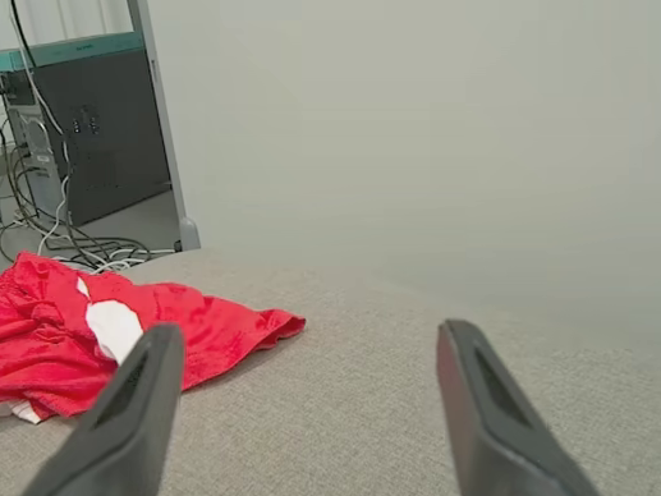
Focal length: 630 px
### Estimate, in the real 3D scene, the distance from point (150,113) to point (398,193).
Roughly 145.5 cm in a straight line.

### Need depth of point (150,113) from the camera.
The depth is 204.4 cm.

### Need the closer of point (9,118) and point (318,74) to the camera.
point (318,74)

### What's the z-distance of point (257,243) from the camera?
It's roughly 100.8 cm from the lens.

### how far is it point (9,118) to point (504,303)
Roughly 159.2 cm.

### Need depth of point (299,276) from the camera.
About 54.8 cm.

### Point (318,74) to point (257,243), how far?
Just about 30.2 cm.

